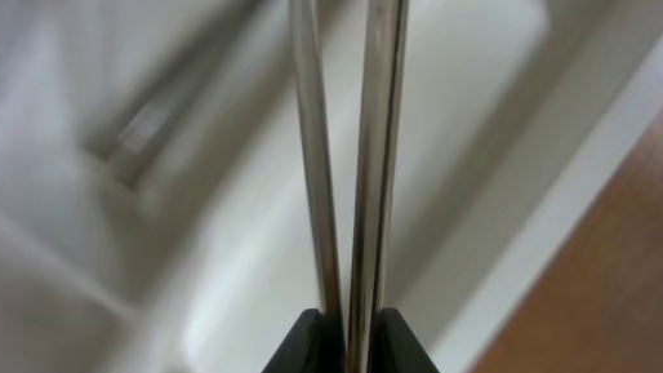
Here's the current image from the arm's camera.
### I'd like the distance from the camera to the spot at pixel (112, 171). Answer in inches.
8.7in, roughly.

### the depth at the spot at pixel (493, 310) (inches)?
6.0in from the camera.

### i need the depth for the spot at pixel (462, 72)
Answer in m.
It's roughly 0.196m from the lens.

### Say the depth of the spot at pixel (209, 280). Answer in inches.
Looks like 8.5in.

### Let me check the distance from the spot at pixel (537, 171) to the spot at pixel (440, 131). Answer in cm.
5.1cm or so.

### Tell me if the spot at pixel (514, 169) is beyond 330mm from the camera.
nope

